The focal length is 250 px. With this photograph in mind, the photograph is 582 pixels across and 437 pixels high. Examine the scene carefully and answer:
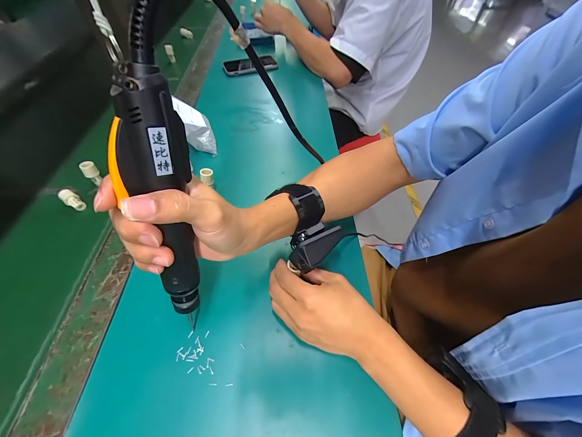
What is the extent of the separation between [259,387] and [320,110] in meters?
0.66

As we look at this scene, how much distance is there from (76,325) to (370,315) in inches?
12.66

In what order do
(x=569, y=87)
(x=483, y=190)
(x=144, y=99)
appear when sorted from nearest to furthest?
(x=144, y=99) < (x=569, y=87) < (x=483, y=190)

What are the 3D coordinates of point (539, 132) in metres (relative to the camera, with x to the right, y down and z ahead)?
(0.201, -0.069, 0.199)

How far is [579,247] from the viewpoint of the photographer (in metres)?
0.17

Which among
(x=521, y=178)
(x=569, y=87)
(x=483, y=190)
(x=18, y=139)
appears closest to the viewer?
(x=569, y=87)

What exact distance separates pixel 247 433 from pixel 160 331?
0.452 ft

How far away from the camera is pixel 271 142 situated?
0.50m

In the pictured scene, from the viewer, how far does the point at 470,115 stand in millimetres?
235

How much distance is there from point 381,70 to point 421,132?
60.7 cm

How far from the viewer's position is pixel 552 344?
0.538 feet

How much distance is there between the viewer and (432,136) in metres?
0.26

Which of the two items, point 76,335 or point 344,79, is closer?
point 76,335

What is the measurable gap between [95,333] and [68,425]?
0.259ft

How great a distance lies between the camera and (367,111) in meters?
0.81

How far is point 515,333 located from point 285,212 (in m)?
0.21

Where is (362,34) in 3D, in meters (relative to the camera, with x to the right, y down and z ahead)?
(0.166, -0.426, 0.573)

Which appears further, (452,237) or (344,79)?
(344,79)

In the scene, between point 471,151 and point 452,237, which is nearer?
point 471,151

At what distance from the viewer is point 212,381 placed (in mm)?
251

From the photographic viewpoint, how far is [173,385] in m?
0.25

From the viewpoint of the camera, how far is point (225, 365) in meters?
0.26

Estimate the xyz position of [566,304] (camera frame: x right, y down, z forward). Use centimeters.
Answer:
(18.9, 5.9, 17.0)
